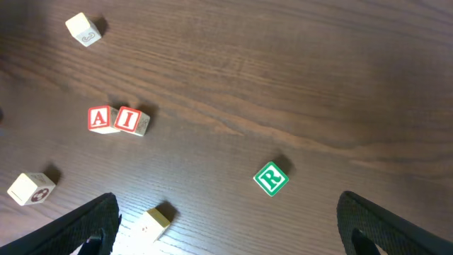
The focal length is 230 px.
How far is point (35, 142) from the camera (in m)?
0.33
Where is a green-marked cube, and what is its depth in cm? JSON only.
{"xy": [271, 178], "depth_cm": 26.7}
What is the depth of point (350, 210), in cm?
8.3
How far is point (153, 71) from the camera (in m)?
0.34
